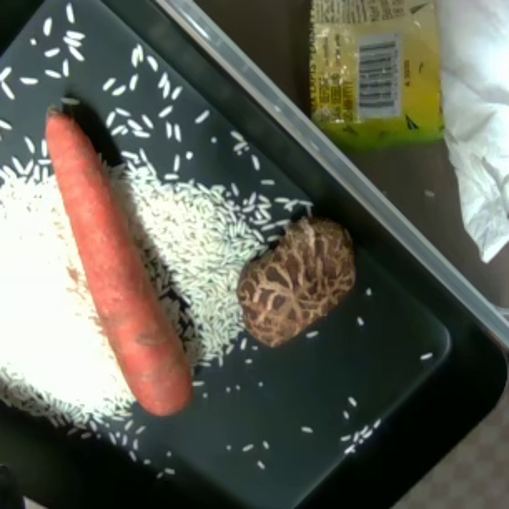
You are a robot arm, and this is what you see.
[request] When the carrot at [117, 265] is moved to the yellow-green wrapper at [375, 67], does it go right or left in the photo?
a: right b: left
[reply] a
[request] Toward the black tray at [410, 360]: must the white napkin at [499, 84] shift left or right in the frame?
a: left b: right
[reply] a
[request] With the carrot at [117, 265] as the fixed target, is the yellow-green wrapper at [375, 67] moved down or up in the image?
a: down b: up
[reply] a
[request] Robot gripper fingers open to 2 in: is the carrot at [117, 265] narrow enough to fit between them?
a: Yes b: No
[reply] a
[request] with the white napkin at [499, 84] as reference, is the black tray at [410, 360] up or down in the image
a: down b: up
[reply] a
